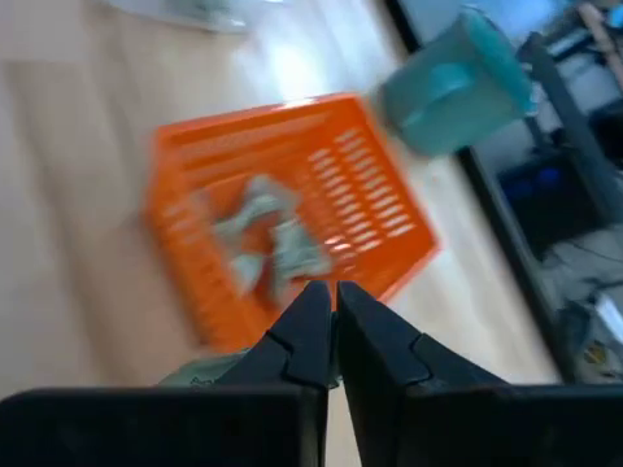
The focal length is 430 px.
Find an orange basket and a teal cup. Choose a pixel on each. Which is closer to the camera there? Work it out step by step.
Orange basket: at (310, 143), depth ~ 27.9 cm
Teal cup: at (457, 92), depth ~ 34.1 cm
Comparison: 27.9 < 34.1
Closer: orange basket
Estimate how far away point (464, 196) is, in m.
0.438
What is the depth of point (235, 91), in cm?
28.1
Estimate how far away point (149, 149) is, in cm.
22.4
